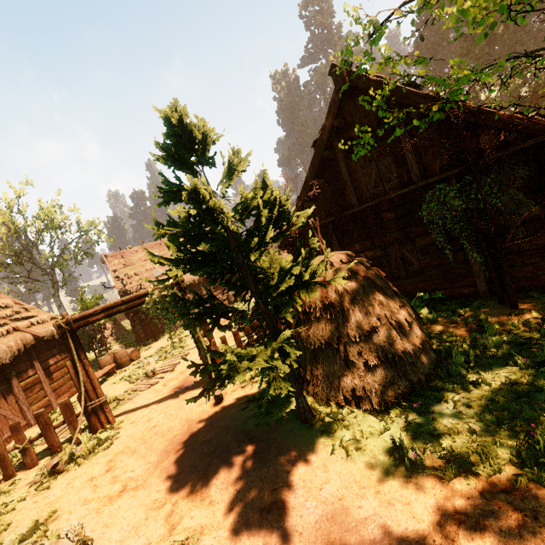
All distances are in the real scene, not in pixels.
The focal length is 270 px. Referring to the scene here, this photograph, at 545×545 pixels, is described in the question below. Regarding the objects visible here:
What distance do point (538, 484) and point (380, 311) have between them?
3.13 meters

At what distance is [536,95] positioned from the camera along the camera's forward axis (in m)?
29.8

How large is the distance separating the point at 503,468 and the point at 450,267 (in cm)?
593

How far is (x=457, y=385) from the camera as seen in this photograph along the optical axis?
5348 millimetres

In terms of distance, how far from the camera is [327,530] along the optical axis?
12.3 feet

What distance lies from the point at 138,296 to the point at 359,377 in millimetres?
6693

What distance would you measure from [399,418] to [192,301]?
4326 millimetres

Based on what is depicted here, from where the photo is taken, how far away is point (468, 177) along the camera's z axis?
7387 mm

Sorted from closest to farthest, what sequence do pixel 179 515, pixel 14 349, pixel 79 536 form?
pixel 79 536, pixel 179 515, pixel 14 349

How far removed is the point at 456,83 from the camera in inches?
168

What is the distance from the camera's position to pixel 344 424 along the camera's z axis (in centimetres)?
525

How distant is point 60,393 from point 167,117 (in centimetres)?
1441

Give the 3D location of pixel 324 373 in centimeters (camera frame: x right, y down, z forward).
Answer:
(114, 220, 593)

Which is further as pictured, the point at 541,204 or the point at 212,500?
the point at 541,204

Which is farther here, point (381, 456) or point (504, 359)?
point (504, 359)

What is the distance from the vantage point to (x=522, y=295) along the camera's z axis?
7348 millimetres

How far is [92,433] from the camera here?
8.36 metres

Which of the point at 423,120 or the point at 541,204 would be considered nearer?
the point at 423,120

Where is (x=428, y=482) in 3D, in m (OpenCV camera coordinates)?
(2.20, 2.96, 3.84)

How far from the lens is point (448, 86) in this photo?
4.27 metres

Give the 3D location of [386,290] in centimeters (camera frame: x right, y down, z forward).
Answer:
(253, 41, 607)

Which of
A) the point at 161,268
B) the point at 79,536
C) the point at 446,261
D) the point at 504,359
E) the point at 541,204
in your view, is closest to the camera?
the point at 79,536

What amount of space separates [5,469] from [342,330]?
9.91 meters
